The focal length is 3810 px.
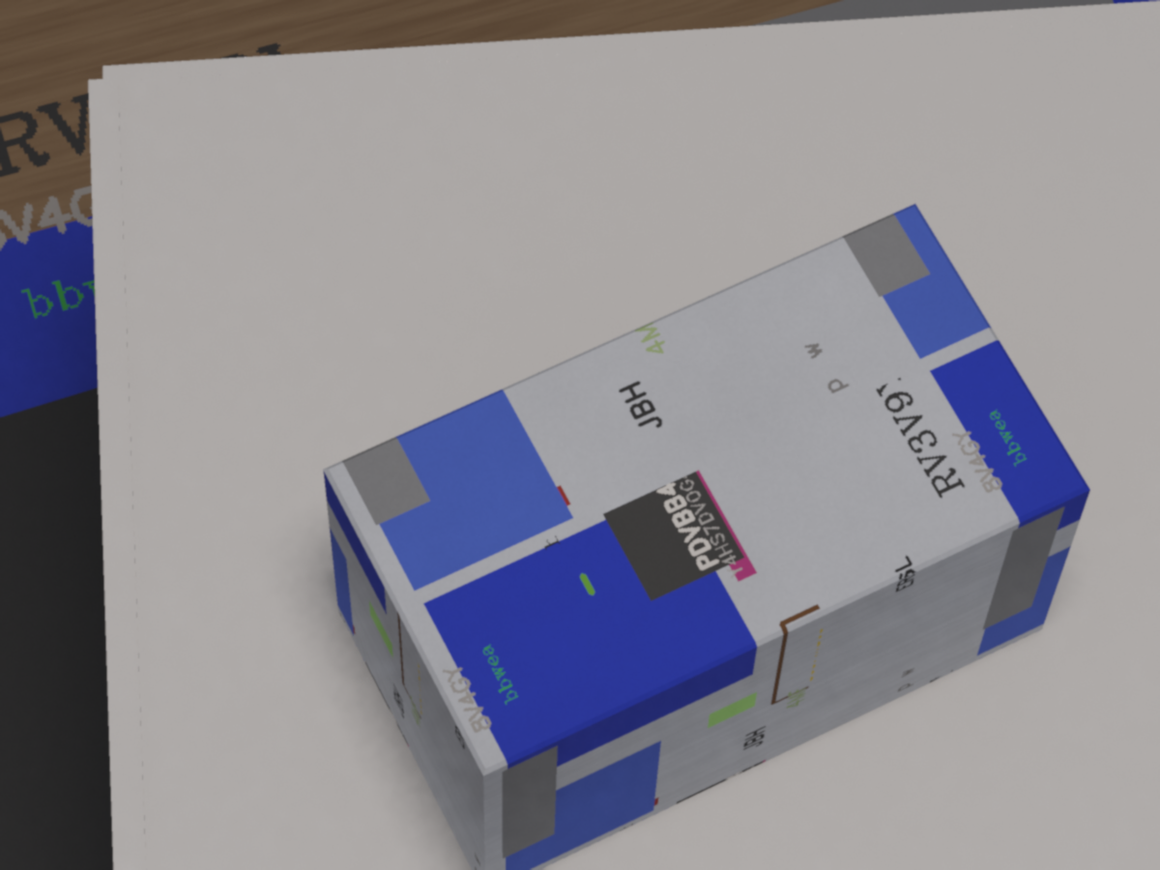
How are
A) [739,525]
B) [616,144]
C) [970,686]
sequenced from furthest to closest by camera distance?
[616,144]
[970,686]
[739,525]

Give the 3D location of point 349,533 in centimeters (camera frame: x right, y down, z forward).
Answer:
(-4.2, 1.8, 69.7)

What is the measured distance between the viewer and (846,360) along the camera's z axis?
705 millimetres

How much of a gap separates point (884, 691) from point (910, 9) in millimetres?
323

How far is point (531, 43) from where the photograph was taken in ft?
2.667

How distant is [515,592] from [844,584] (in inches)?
2.33

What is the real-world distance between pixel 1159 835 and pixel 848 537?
0.102 meters

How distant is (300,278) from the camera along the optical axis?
31.04 inches

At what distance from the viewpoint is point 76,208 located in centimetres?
99.0

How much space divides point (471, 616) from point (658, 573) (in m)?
0.035

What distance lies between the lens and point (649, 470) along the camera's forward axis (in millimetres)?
695

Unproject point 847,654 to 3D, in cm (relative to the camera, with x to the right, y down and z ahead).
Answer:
(5.0, 4.1, 71.1)

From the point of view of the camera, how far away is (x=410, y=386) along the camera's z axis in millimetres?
779

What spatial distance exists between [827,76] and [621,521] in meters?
0.158

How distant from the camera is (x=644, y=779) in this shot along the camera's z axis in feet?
2.354

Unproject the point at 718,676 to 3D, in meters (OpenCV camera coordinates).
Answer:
(0.025, 0.043, 0.685)

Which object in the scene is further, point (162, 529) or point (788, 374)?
point (162, 529)

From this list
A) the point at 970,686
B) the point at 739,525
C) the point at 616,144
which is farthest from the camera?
the point at 616,144

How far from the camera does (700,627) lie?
682 millimetres

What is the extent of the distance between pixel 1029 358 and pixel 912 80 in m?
0.069

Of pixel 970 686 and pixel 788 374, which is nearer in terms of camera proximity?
pixel 788 374

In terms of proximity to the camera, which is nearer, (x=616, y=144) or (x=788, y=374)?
(x=788, y=374)

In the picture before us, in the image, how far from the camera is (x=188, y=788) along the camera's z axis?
0.742 metres
